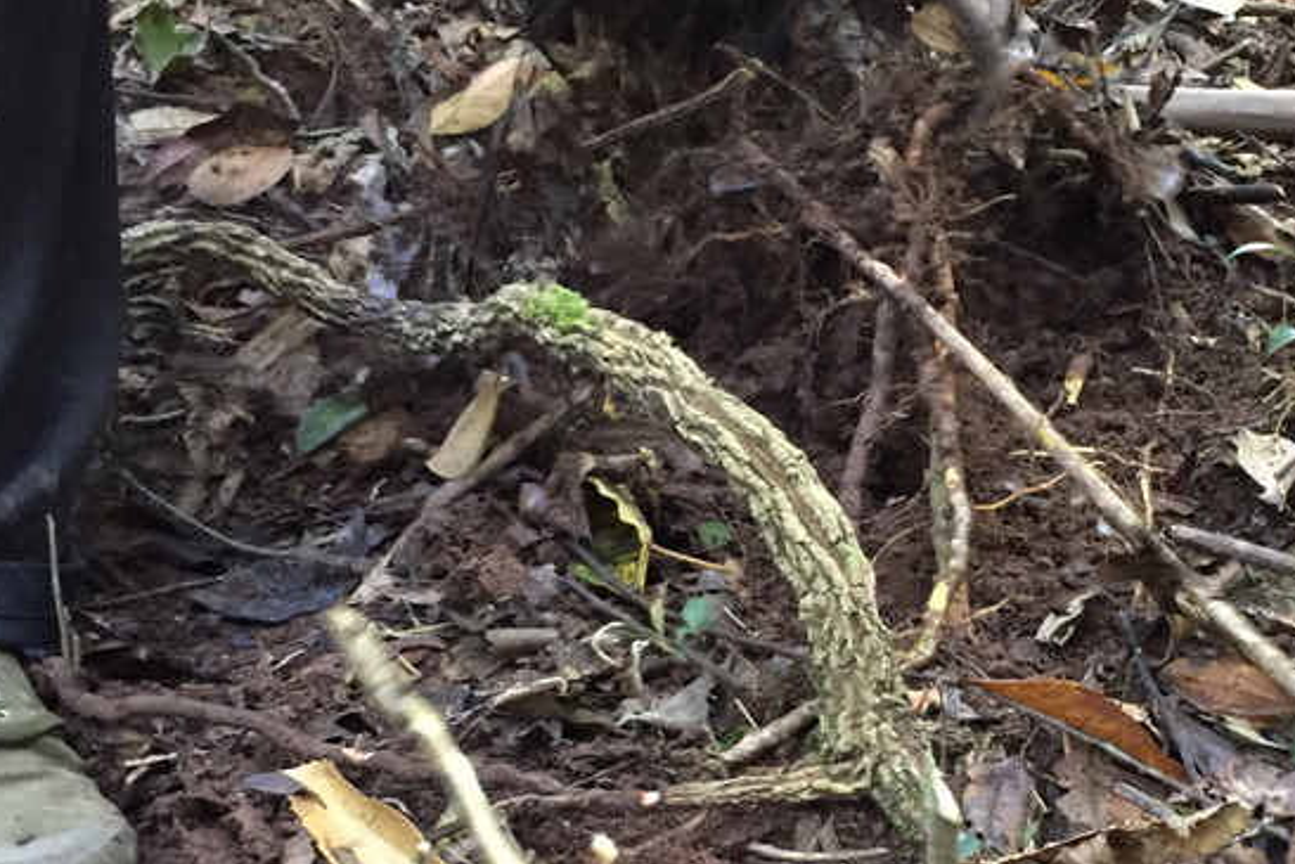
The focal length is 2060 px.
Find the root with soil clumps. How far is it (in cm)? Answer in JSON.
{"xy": [709, 432], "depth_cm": 118.4}
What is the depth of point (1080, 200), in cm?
148.9
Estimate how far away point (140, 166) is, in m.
1.596
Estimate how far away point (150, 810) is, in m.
1.157
